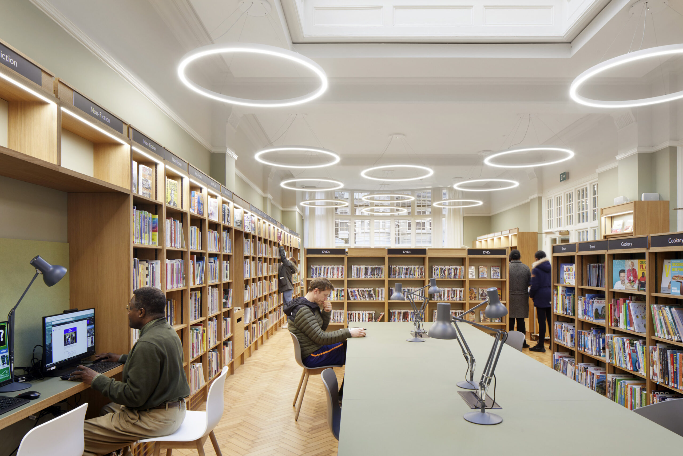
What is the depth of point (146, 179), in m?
3.301
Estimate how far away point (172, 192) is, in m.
3.816
